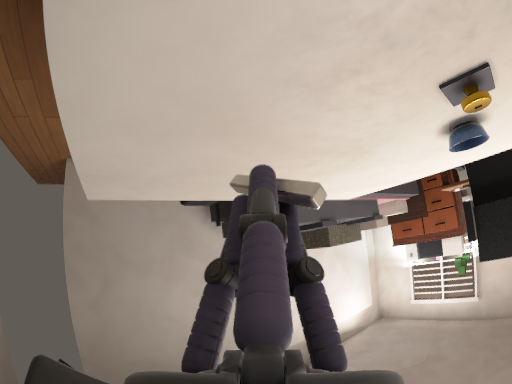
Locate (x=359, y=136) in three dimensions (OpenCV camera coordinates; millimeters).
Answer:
(225, -121, 505)

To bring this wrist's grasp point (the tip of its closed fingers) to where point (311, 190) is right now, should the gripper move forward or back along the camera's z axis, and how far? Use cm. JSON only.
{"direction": "back", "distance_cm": 2.3}

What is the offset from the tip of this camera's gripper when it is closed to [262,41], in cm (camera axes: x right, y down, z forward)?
(0.3, -16.1, 9.2)

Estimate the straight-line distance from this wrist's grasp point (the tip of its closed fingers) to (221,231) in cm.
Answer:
261.1

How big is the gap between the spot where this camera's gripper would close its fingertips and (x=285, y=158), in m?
0.484

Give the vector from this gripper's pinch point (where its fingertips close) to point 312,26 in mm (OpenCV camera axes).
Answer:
(52, -171, 74)

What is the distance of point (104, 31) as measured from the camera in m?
0.168

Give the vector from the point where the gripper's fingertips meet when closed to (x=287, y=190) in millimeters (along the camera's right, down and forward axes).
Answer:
(11, -8, -12)

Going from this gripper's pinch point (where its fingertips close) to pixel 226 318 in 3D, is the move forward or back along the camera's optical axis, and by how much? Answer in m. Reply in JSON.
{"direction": "back", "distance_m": 0.040}

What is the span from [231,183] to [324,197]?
0.235 ft

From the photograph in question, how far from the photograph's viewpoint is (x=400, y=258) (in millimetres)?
3703

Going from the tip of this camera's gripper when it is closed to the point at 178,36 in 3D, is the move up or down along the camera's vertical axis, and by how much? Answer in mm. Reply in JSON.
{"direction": "up", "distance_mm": 157}

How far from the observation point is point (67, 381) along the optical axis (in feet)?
0.095

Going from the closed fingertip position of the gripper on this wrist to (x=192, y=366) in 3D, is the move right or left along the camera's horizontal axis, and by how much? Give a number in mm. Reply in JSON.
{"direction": "left", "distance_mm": 27}

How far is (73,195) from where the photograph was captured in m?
1.921

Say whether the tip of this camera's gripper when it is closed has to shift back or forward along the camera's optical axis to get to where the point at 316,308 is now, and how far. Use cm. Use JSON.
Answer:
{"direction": "back", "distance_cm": 4.3}

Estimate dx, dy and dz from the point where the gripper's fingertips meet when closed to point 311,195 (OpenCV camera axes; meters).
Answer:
(0.021, -0.006, -0.024)

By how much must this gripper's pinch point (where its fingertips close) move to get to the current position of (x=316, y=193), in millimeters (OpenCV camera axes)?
(23, -7, -23)
